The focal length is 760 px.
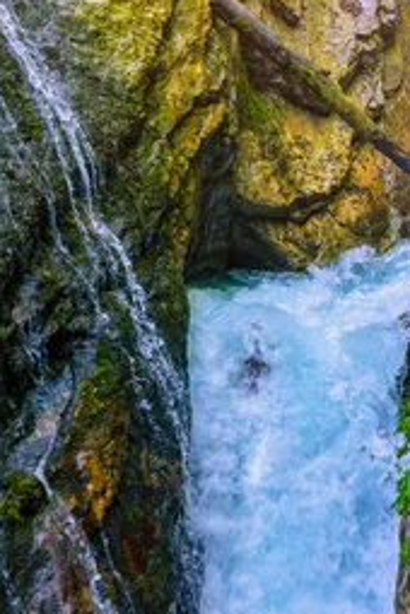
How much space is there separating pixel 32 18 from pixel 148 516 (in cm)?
420

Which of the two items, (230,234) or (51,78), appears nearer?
(51,78)

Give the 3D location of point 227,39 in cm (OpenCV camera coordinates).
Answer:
(29, -328, 902)

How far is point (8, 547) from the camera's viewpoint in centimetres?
468

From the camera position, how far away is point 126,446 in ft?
18.5

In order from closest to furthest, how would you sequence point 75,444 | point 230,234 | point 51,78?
1. point 75,444
2. point 51,78
3. point 230,234

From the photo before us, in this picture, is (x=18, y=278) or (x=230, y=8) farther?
(x=230, y=8)

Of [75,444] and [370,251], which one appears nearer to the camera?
[75,444]

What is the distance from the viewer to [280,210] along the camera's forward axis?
9.39 meters

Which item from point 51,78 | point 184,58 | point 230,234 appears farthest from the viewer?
point 230,234

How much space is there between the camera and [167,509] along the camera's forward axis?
5.97 meters

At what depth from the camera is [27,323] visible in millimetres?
5376

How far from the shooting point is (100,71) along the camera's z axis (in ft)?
21.8

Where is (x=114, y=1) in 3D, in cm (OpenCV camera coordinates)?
(-83, -286, 697)

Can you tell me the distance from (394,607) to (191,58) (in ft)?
17.9

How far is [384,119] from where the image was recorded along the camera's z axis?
36.8 feet

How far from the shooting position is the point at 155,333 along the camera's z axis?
20.9ft

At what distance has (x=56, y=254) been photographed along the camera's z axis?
5.73m

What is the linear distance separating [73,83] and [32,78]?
1.40 feet

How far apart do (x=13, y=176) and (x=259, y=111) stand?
4.83m

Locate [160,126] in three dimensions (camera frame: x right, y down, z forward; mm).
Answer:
(-407, -1720, 7102)

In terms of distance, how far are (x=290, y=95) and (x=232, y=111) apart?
1.67m

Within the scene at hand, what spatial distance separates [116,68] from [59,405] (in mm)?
3164
